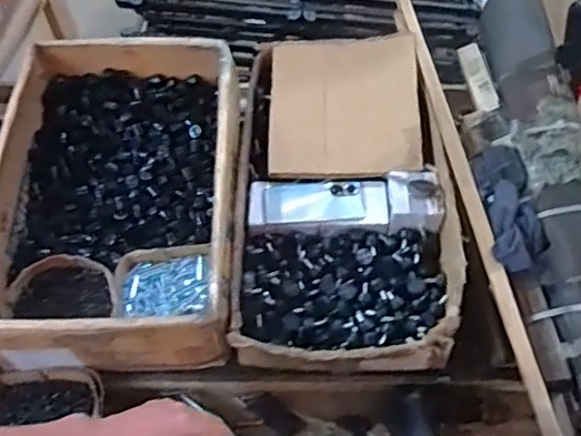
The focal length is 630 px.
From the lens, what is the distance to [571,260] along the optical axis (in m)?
0.847

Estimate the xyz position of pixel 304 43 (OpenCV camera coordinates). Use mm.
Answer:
(26, -311, 1104)

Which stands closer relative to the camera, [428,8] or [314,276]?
[314,276]

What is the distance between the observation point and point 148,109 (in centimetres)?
111.2

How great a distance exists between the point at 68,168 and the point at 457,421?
74.9 cm

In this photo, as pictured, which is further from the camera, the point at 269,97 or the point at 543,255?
the point at 269,97

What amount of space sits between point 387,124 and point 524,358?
1.408 ft

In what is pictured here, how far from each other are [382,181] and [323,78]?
0.696 feet

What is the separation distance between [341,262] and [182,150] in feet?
1.078

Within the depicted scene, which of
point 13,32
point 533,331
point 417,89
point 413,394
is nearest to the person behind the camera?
point 533,331

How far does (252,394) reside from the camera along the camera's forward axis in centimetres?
97.3

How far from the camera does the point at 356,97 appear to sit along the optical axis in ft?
3.470

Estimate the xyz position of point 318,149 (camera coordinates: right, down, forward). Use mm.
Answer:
(47, -116, 1049)

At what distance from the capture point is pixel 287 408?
0.970 meters

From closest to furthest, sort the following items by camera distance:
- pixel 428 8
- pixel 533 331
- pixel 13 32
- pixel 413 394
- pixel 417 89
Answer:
pixel 533 331 < pixel 413 394 < pixel 417 89 < pixel 13 32 < pixel 428 8

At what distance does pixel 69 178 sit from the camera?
1.071 m

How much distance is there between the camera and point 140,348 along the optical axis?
891mm

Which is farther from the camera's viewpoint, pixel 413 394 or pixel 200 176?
pixel 200 176

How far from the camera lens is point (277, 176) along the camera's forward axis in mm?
1041

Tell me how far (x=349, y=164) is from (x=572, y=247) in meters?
0.365

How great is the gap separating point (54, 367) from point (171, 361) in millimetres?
165

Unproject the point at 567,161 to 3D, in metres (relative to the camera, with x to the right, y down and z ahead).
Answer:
(0.409, -0.084, 0.913)

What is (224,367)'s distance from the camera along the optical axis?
956 mm
